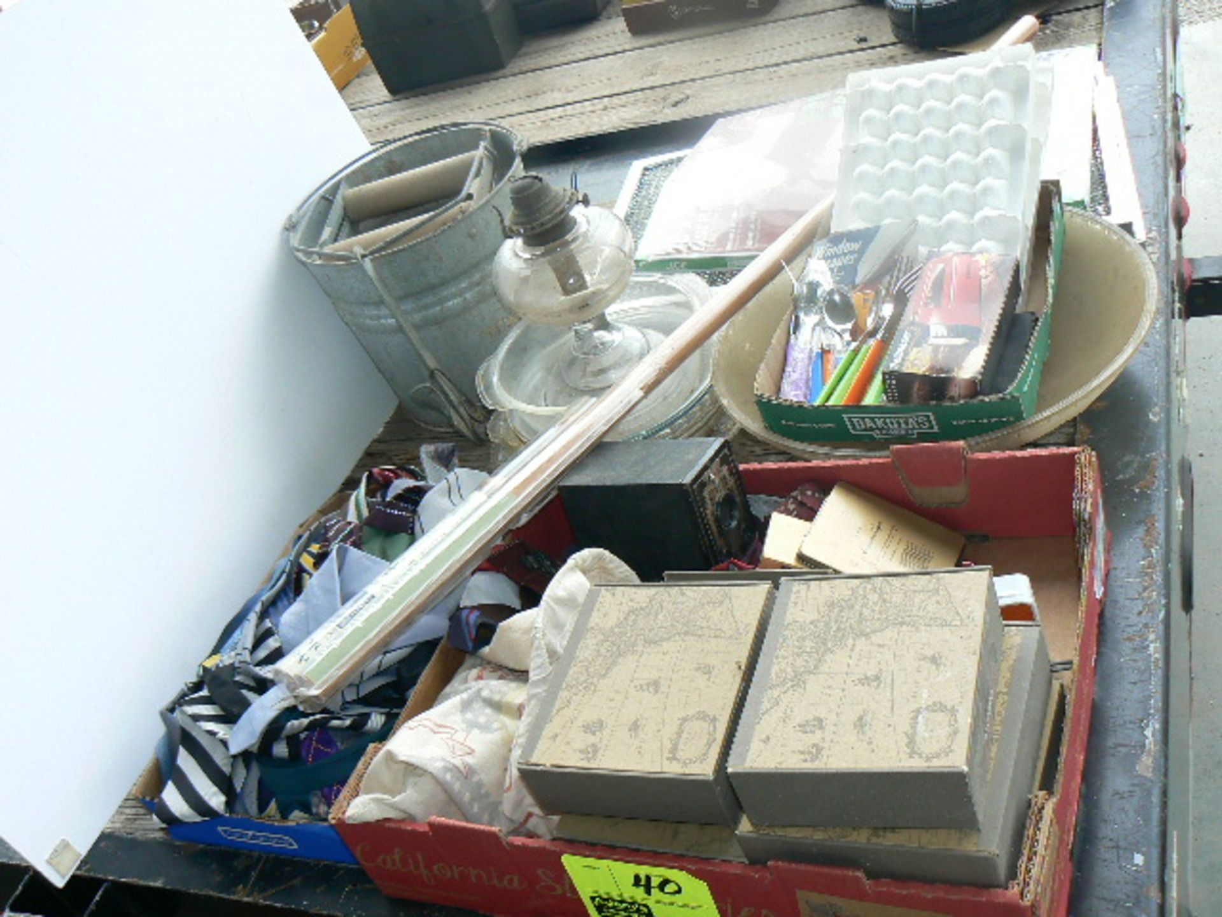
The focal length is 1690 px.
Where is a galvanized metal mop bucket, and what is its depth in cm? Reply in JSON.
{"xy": [417, 260], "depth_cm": 174.4}
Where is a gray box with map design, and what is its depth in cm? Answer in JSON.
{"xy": [948, 844], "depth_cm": 120.9}
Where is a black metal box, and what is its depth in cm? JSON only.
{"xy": [660, 505], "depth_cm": 152.3}
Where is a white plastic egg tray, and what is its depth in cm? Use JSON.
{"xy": [947, 151], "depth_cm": 173.1}
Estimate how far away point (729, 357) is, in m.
1.720
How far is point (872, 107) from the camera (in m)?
1.773
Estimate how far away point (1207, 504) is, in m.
2.326
